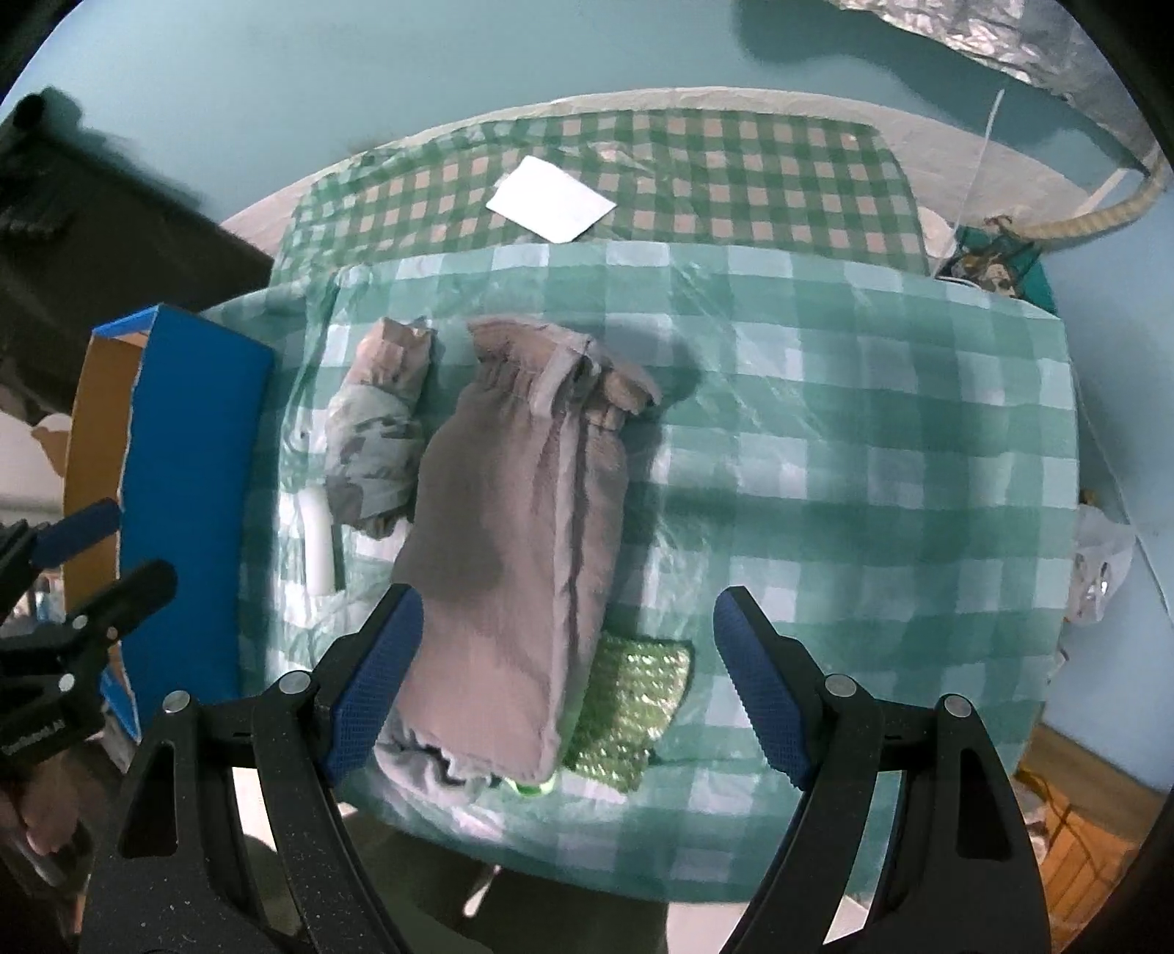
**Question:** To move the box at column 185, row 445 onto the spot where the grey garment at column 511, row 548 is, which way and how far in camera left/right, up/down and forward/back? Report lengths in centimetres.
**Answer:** 22.8 cm to the right / 4.9 cm down / 3.8 cm back

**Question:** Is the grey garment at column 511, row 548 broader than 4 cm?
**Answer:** yes

